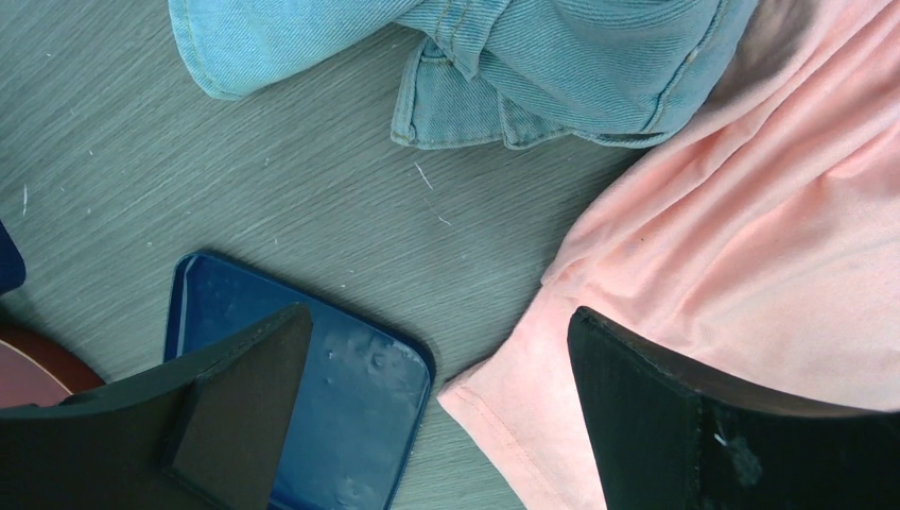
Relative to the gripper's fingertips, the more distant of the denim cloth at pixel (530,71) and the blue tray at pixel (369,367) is the blue tray.
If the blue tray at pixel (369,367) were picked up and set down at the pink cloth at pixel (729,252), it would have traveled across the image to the right.
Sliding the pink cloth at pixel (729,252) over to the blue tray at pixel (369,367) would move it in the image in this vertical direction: down.
